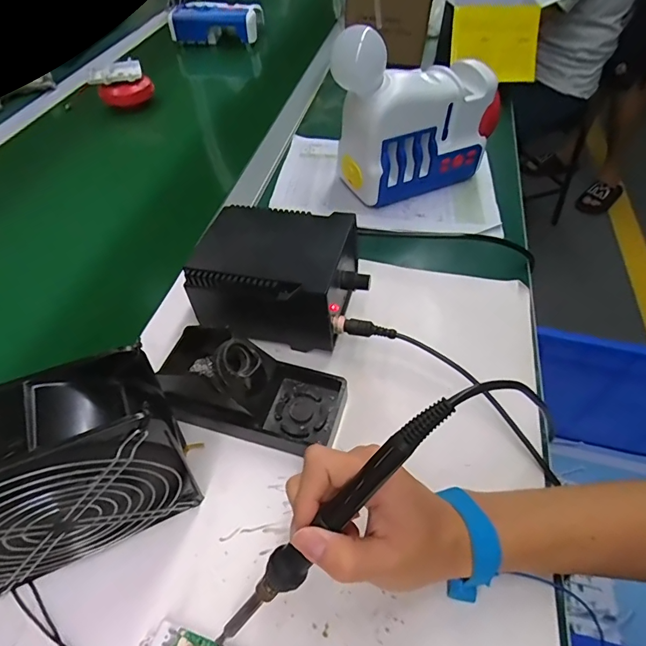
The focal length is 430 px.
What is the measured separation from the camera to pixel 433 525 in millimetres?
248

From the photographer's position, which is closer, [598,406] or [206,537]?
[206,537]

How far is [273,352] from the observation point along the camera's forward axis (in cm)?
43.3

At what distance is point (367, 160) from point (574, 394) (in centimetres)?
53.1

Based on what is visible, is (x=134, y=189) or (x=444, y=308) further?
(x=134, y=189)

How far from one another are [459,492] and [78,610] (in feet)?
0.89

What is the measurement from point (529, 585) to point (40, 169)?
0.80 metres

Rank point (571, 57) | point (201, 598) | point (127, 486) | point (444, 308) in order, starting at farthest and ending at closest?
point (571, 57) → point (444, 308) → point (201, 598) → point (127, 486)

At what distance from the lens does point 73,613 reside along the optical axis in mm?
287

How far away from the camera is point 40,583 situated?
29.9 cm

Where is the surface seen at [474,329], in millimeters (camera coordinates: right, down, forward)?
(172, 8, 490)

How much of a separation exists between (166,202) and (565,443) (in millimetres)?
842

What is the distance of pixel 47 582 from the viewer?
29.9 centimetres

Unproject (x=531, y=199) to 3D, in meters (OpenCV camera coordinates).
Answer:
(0.713, -0.423, 1.469)

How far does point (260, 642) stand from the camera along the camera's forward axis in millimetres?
280

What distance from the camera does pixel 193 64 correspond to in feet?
3.17

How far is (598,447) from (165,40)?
116.5cm

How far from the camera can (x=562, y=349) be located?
25.87 inches

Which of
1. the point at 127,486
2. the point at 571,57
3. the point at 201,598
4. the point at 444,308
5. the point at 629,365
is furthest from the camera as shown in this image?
the point at 571,57

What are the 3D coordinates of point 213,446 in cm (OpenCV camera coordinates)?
(-9.3, 10.4, 36.4)

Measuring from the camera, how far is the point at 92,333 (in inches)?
28.67

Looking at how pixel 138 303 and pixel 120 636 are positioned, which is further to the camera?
pixel 138 303

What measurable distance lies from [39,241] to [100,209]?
10.5cm
